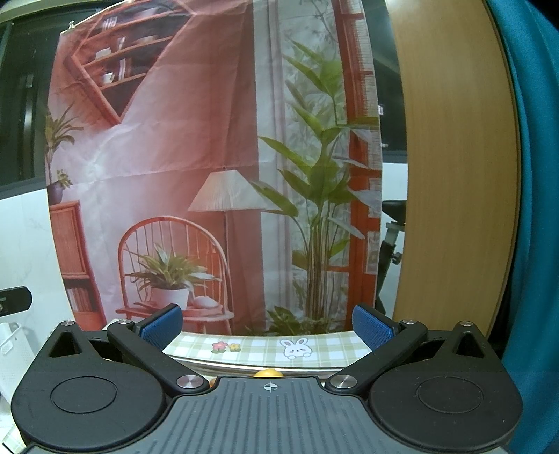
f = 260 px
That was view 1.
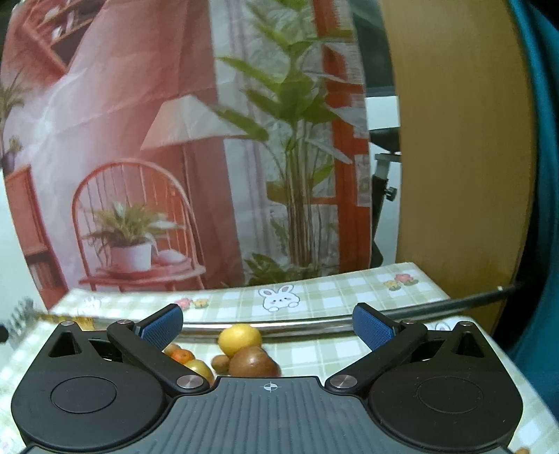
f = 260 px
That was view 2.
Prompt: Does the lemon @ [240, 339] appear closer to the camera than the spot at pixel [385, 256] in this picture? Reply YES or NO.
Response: YES

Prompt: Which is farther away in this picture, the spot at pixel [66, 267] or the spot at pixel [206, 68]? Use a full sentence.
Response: Looking at the spot at pixel [66, 267] and the spot at pixel [206, 68], the one further back is the spot at pixel [66, 267].

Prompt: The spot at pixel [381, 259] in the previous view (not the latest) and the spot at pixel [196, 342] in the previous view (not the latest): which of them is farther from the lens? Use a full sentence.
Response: In terms of distance to the camera, between the spot at pixel [381, 259] in the previous view (not the latest) and the spot at pixel [196, 342] in the previous view (not the latest) the larger belongs to the spot at pixel [381, 259] in the previous view (not the latest).

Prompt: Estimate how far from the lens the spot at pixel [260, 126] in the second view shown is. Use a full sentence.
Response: Seen from the camera, the spot at pixel [260, 126] in the second view shown lies at a depth of 0.604 m.

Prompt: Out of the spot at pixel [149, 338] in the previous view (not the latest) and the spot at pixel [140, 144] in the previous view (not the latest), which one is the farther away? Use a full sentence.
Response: Of the spot at pixel [149, 338] in the previous view (not the latest) and the spot at pixel [140, 144] in the previous view (not the latest), the more distant from the viewpoint is the spot at pixel [140, 144] in the previous view (not the latest).

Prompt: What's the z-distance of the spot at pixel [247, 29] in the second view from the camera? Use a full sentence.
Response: Seen from the camera, the spot at pixel [247, 29] in the second view lies at a depth of 0.499 m.

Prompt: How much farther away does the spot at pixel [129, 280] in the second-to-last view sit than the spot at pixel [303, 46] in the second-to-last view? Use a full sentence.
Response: The range offset of the spot at pixel [129, 280] in the second-to-last view beyond the spot at pixel [303, 46] in the second-to-last view is 0.195 m.

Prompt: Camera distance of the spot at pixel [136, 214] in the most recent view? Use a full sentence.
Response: The spot at pixel [136, 214] in the most recent view has a depth from the camera of 0.658 m.

